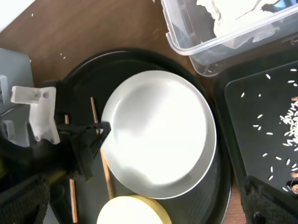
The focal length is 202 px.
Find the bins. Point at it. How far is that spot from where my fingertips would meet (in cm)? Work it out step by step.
Where the fingertips would meet: pixel (143, 185), depth ≈ 9.5 cm
Bins: pixel (140, 208), depth ≈ 28.7 cm
Ahead = object depth - fingertip depth = 28.7 - 9.5 = 19.2 cm
Right of the fingertips ≈ -0.5 cm
Down from the fingertips ≈ 10.4 cm
Total distance = √(ahead² + right² + down²) = √(19.2² + (-0.5)² + 10.4²) = 21.8 cm
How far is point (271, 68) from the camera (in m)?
0.251
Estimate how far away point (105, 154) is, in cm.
34.0
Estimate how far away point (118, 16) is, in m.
0.365
